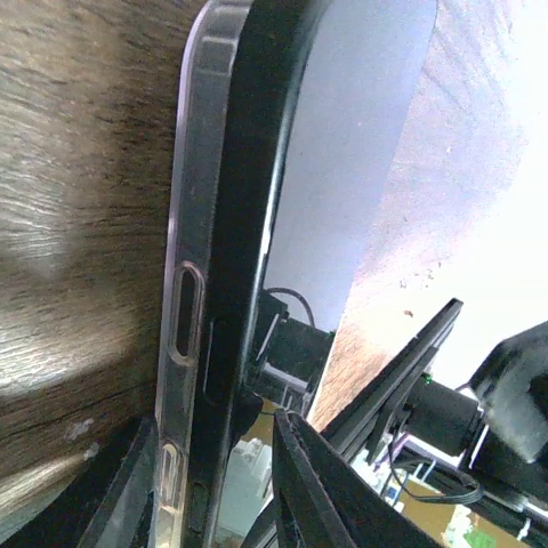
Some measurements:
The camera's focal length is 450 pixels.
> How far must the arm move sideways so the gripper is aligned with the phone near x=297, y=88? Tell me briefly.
Taken left-right from the claw, the phone near x=297, y=88 is located 1.1 centimetres to the right.
